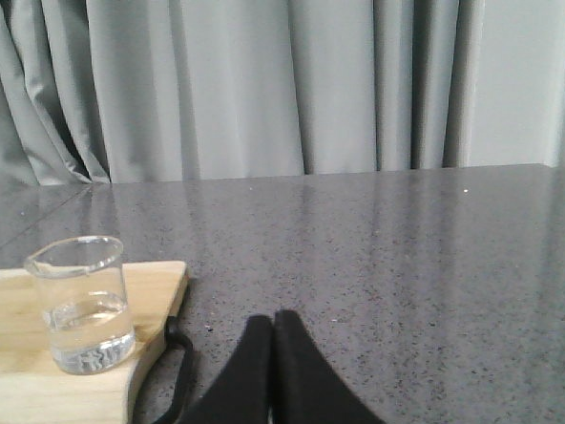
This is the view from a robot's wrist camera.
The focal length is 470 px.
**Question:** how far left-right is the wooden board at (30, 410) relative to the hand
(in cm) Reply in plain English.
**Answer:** Maybe 11.8cm to the left.

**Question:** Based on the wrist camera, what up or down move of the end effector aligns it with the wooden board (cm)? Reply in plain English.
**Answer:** Looks like 9.5cm down.

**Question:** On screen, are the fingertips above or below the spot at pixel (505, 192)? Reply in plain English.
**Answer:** The fingertips appear below the spot at pixel (505, 192) in the image.

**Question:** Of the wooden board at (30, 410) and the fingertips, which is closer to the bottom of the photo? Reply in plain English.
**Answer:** The wooden board at (30, 410) is closer to the bottom edge than the fingertips.

